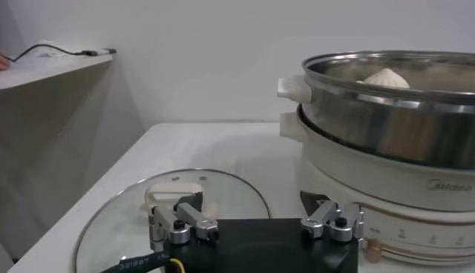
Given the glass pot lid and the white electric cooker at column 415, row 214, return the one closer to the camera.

white electric cooker

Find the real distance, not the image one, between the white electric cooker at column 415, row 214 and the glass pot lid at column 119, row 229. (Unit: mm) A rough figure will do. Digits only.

398

